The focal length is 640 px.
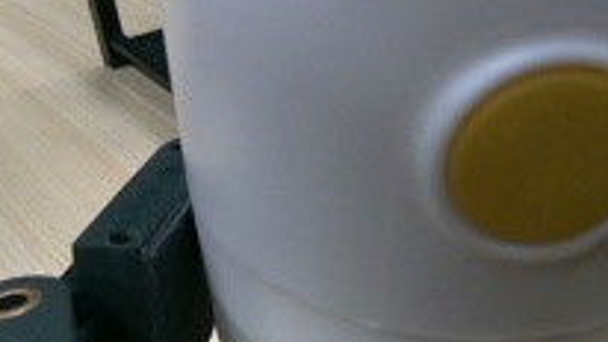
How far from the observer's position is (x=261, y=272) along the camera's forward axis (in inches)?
2.45

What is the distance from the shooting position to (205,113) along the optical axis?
0.191ft

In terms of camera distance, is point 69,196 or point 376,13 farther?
point 69,196

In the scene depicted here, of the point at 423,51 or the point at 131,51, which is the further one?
the point at 131,51

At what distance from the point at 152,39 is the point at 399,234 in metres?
0.346

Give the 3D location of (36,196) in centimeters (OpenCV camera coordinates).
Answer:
(-10.9, 1.0, 27.8)

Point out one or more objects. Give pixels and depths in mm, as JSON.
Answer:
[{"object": "lid", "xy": [482, 113], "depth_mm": 44}]

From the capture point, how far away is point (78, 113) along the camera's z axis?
1.094 feet

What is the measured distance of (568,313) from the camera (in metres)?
0.055

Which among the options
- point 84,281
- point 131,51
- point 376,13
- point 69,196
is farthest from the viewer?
point 131,51

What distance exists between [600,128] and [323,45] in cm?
2.1

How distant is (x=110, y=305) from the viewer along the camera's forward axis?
0.073 m

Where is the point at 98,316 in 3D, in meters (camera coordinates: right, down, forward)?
(-0.022, 0.016, 0.074)

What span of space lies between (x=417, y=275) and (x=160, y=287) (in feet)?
0.105

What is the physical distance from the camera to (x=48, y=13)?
449 millimetres

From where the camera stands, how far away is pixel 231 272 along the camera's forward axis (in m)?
0.067

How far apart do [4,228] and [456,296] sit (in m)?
0.245

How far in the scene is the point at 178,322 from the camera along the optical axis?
3.08 inches
